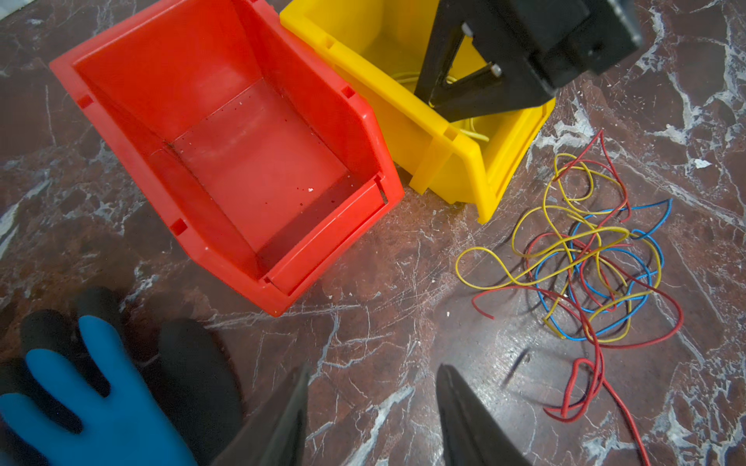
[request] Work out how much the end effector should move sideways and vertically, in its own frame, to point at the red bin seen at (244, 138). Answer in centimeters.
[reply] Move the gripper 11.0 cm left and 5.3 cm up.
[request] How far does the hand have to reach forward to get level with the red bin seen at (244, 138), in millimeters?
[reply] 173 mm from the fingertips.
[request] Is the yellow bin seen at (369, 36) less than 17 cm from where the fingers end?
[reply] No
